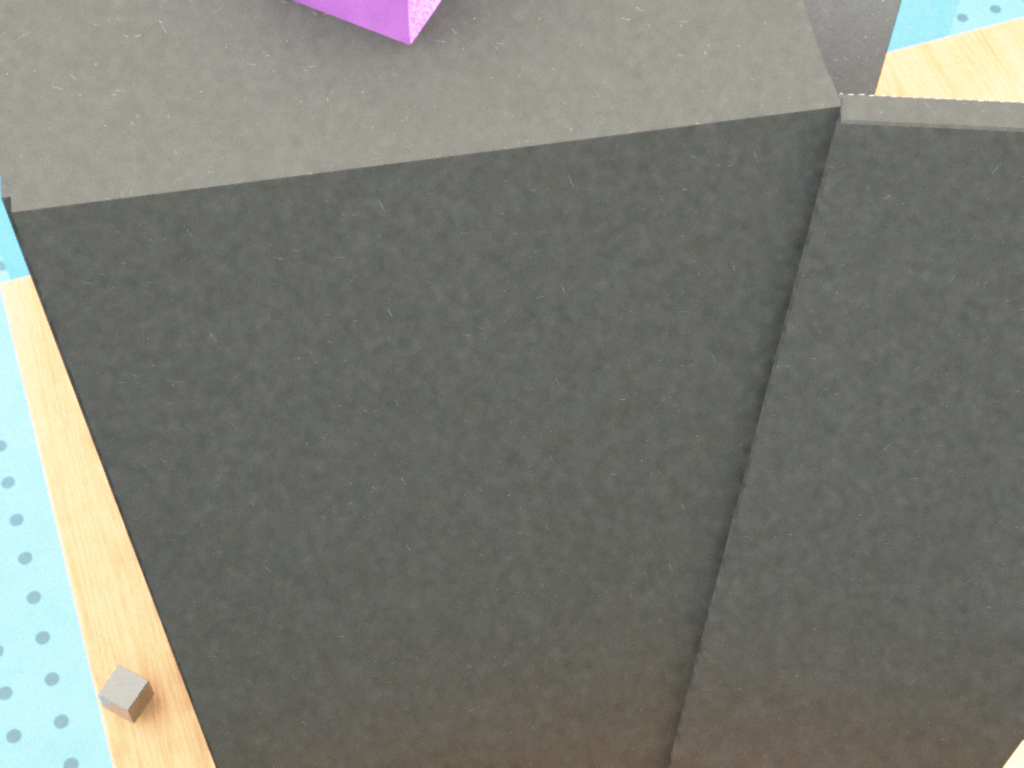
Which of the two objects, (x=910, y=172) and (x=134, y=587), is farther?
(x=134, y=587)

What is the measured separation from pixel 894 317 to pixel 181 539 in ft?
1.12

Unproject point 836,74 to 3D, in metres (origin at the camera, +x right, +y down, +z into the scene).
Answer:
(0.217, -0.207, 1.187)

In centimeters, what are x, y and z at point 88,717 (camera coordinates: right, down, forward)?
(-48.6, 38.2, 204.1)

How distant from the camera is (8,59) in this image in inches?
25.50

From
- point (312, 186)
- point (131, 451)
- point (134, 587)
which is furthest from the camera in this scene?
point (134, 587)

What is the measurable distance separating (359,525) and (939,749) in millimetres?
503

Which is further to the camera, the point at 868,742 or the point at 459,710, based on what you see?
the point at 868,742

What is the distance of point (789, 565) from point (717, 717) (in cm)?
22.5

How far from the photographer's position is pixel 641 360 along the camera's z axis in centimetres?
76.8

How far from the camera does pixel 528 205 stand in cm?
65.9

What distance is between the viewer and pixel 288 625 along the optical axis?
0.93 metres

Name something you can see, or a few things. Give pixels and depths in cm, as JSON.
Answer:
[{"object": "block", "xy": [126, 694], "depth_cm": 124.2}]

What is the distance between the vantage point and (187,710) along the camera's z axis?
1.26m

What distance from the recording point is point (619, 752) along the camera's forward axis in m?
1.20

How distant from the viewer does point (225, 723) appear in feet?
3.39

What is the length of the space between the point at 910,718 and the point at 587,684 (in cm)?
21.2

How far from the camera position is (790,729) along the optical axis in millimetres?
1148
